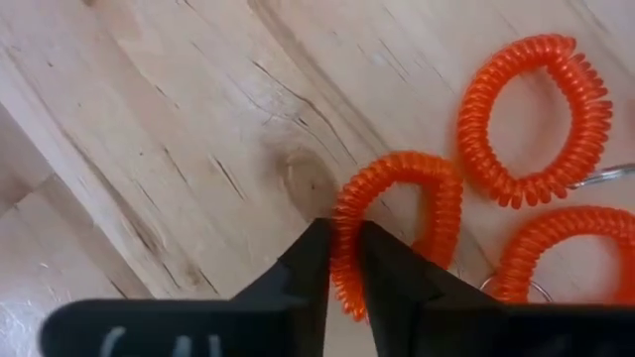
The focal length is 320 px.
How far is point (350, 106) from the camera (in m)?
0.080
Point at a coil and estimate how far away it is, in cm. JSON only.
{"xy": [568, 222], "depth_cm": 8.1}
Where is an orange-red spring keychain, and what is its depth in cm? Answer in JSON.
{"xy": [546, 50], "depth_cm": 7.8}
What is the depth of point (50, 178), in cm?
7.8
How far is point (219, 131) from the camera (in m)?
0.080
